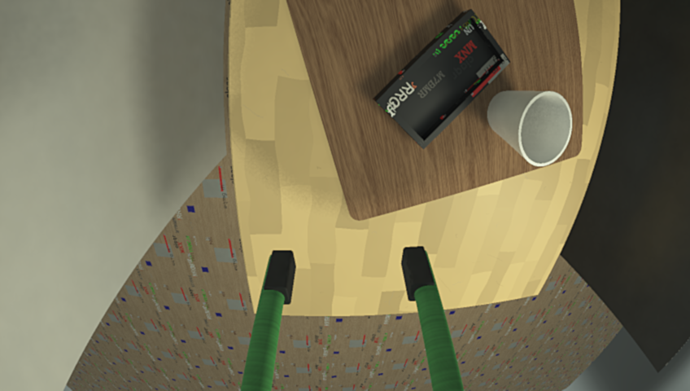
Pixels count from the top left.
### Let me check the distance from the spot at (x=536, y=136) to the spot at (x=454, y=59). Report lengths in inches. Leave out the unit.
5

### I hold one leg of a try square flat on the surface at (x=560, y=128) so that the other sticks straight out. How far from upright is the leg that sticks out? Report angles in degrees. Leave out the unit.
81

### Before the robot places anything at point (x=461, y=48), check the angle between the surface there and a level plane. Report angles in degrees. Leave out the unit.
0

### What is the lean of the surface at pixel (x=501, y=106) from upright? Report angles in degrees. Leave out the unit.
9

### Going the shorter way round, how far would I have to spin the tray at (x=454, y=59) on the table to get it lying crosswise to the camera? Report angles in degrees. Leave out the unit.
47

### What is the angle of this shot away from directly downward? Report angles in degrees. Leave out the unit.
27

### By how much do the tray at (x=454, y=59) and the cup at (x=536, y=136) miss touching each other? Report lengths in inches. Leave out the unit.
1

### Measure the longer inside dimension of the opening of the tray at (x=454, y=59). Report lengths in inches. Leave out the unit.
5

